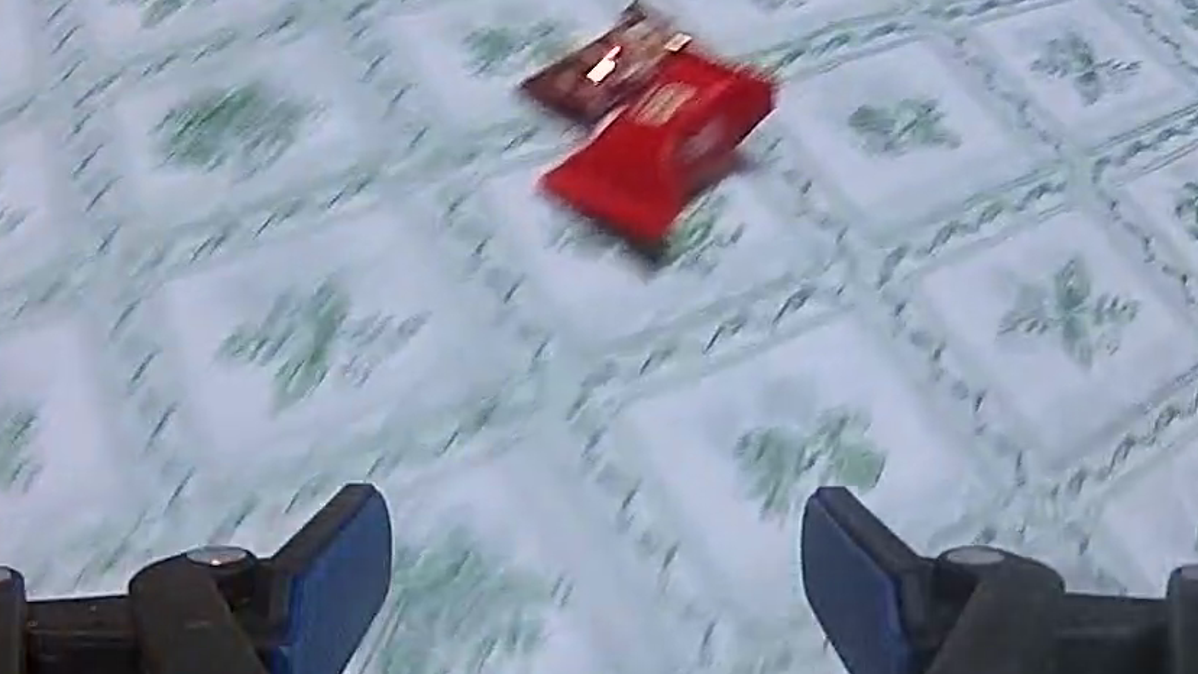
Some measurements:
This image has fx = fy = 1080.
What's the camera's distance to the bright red snack packet near (695, 114)? In mm, please.
Answer: 308 millimeters.
What's the camera's distance to the green-patterned cloth near (123, 161)? In mm, please.
Answer: 318 millimeters.
How far should the jaws open to grab the bright red snack packet near (695, 114)? In mm, please.
Answer: 34 millimeters.
